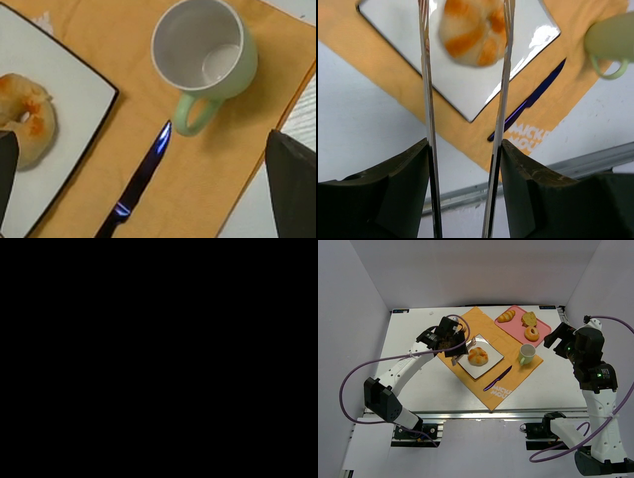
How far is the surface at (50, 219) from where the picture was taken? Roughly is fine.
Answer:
0.54 m.
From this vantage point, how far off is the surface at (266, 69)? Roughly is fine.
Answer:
0.46 m.
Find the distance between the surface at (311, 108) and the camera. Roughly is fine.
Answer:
0.45 m.
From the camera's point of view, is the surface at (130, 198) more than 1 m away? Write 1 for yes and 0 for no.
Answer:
0
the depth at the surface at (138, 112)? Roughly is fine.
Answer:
0.51 m.
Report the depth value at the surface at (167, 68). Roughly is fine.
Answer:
0.42 m.
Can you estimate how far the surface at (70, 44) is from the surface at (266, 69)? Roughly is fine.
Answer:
0.23 m.
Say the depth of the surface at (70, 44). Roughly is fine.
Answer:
0.56 m.
